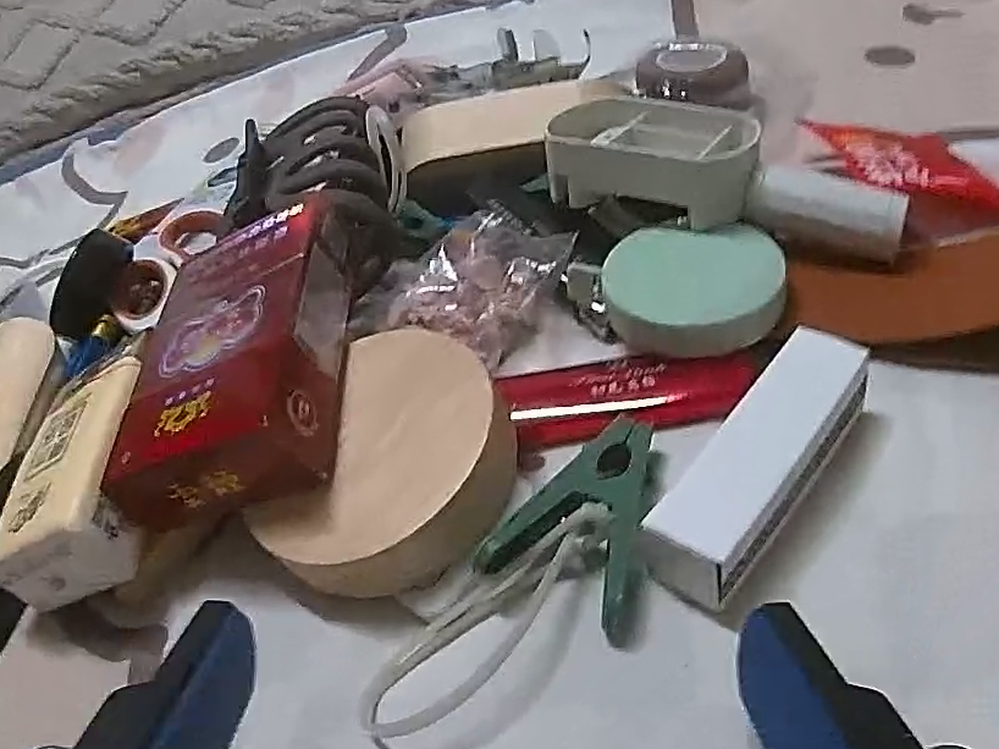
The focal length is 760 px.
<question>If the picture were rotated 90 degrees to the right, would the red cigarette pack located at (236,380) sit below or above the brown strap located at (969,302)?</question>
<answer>above</answer>
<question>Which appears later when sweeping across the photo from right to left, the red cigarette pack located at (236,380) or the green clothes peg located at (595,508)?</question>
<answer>the red cigarette pack</answer>
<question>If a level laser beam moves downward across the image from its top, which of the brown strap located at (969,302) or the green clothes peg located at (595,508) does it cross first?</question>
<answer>the brown strap</answer>
